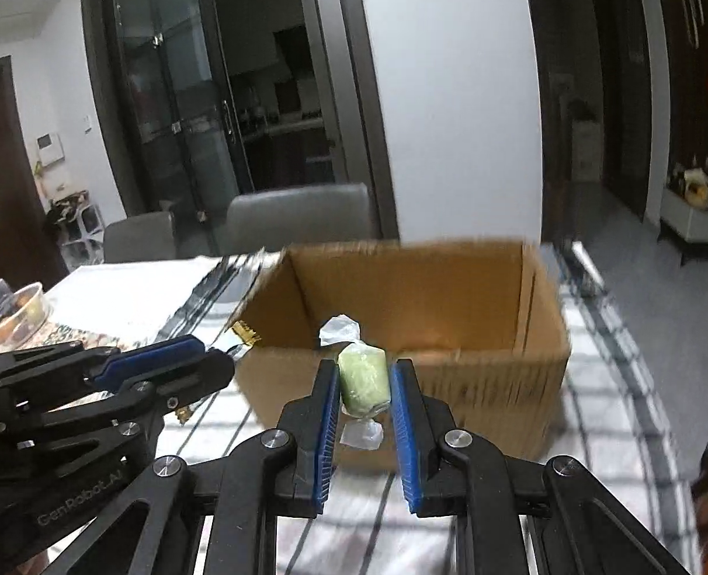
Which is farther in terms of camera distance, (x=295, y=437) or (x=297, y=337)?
(x=297, y=337)

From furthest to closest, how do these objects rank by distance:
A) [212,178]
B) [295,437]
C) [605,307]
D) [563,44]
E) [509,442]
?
[563,44] > [212,178] > [605,307] > [509,442] > [295,437]

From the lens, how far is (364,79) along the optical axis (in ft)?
3.836

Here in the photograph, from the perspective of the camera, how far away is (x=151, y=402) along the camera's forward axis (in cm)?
10.8

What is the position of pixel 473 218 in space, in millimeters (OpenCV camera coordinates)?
(477, -276, 1367)

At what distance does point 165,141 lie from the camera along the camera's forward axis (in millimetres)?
1631

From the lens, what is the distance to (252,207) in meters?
0.782

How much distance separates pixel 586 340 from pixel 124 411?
0.446 m

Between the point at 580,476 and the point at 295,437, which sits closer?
the point at 580,476

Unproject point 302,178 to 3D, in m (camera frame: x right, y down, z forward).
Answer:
(-0.517, -1.091, 3.476)

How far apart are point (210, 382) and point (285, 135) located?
3551 mm

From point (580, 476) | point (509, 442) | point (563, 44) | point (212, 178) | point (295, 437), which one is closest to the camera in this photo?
point (580, 476)

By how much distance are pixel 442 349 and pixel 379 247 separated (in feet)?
0.443

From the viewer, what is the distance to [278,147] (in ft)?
11.094

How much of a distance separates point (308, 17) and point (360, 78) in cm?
50.9

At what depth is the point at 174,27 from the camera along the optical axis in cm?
125.5

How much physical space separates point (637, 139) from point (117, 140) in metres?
3.518

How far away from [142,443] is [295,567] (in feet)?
0.728

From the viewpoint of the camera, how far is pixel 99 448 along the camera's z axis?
0.078m

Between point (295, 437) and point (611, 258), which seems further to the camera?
point (611, 258)

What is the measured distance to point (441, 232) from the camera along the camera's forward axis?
1436 mm

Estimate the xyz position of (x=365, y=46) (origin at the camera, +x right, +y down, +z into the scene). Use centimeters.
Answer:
(3.7, -87.1, 109.4)

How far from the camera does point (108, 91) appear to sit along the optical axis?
1.472 meters
